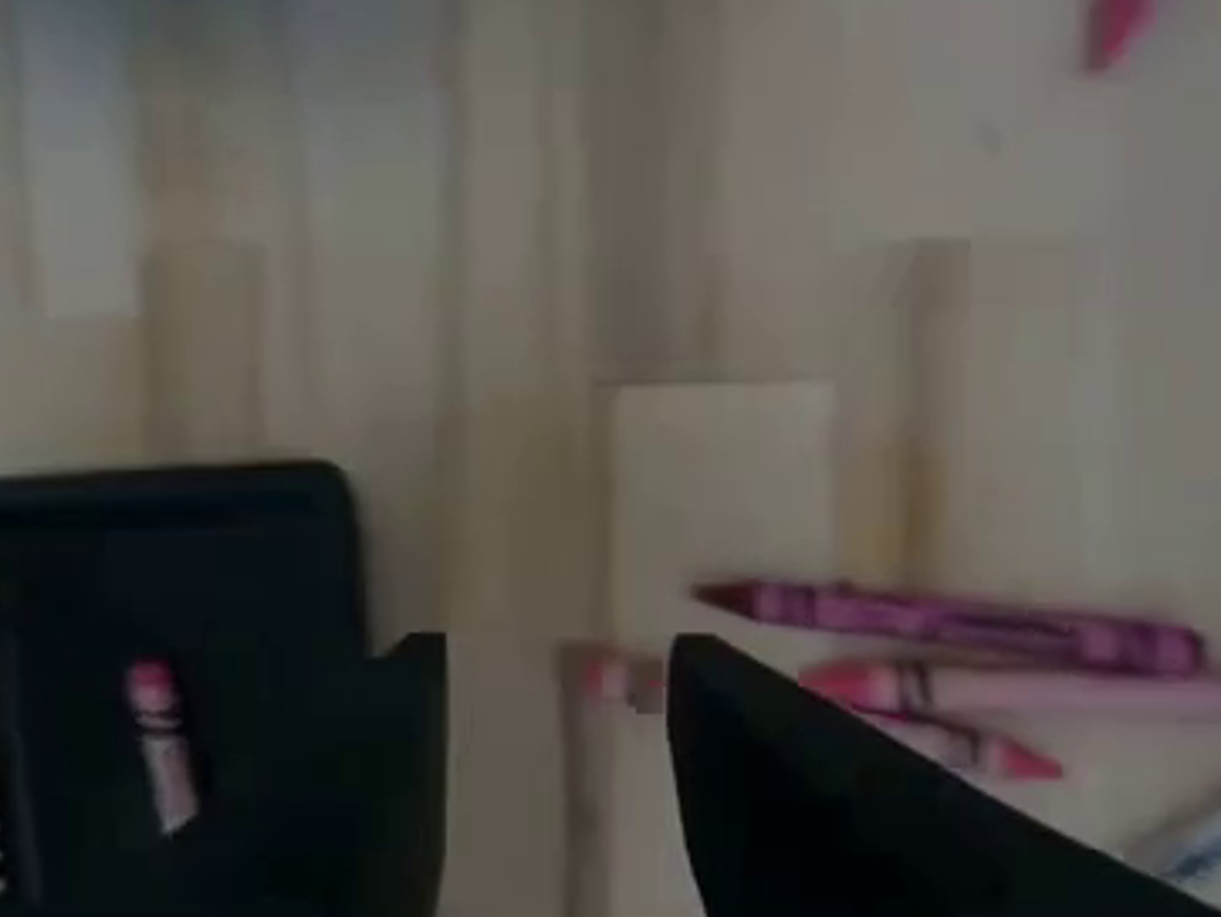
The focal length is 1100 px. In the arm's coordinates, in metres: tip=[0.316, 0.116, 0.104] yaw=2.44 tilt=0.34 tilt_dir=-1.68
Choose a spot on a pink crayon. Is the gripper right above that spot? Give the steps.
Pink crayon: at (1117, 21)
Spot straight below the gripper: (644, 553)
Offset right in the image ≈ 0.082 m
Offset up in the image ≈ 0.094 m
Image right, in the arm's axes = (cos(yaw), sin(yaw)) = (cos(2.44), sin(2.44)) = (-0.764, 0.645)
Image up, in the arm's axes = (-sin(yaw), cos(yaw)) = (-0.645, -0.764)
Move = offset right · image right + offset up · image up = 0.082 · (-0.764, 0.645) + 0.094 · (-0.645, -0.764) = (-0.123, -0.019) m
Target = tip + move = (0.316, 0.116) + (-0.123, -0.019) = (0.193, 0.097) m
Distance to move = √((-0.123)² + (-0.019)²) = 0.124 m
Lined up (within 0.02 m)? 0.124 ≥ 0.02, so no
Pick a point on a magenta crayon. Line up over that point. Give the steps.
Magenta crayon: at (1070, 637)
Spot straight below the gripper: (644, 553)
Offset right in the image ≈ 0.079 m
Offset up in the image ≈ -0.014 m
Image right, in the arm's axes = (cos(yaw), sin(yaw)) = (cos(2.44), sin(2.44)) = (-0.764, 0.645)
Image up, in the arm's axes = (-sin(yaw), cos(yaw)) = (-0.645, -0.764)
Move = offset right · image right + offset up · image up = 0.079 · (-0.764, 0.645) + (-0.014) · (-0.645, -0.764) = (-0.051, 0.062) m
Target = tip + move = (0.316, 0.116) + (-0.051, 0.062) = (0.265, 0.178) m
Distance to move = √((-0.051)² + 0.062²) = 0.080 m
Lined up before moving (within 0.02 m)? 0.080 ≥ 0.02, so no
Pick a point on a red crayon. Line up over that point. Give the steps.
Red crayon: at (153, 698)
Spot straight below the gripper: (644, 553)
Offset right in the image ≈ -0.098 m
Offset up in the image ≈ -0.031 m
Image right, in the arm's axes = (cos(yaw), sin(yaw)) = (cos(2.44), sin(2.44)) = (-0.764, 0.645)
Image up, in the arm's axes = (-sin(yaw), cos(yaw)) = (-0.645, -0.764)
Move = offset right · image right + offset up · image up = -0.098 · (-0.764, 0.645) + (-0.031) · (-0.645, -0.764) = (0.095, -0.040) m
Target = tip + move = (0.316, 0.116) + (0.095, -0.040) = (0.411, 0.076) m
Distance to move = √(0.095² + (-0.040)²) = 0.103 m
Lined up before moving (within 0.02 m)? 0.103 ≥ 0.02, so no
